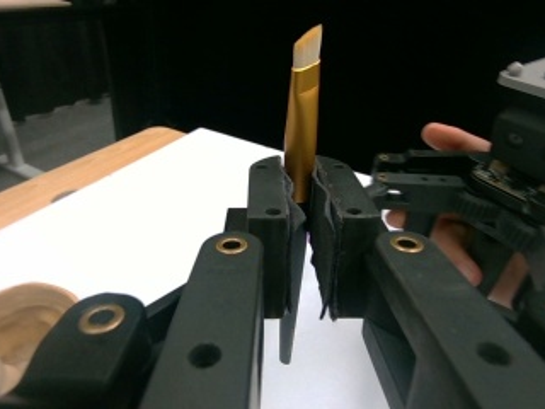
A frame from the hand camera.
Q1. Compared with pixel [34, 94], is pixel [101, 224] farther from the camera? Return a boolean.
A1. false

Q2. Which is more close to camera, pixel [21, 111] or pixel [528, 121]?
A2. pixel [528, 121]

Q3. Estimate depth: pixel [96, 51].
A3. 228.9cm

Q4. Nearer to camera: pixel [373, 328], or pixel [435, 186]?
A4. pixel [373, 328]

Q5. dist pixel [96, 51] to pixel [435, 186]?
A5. 257.9cm

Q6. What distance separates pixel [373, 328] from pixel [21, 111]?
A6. 246.2cm

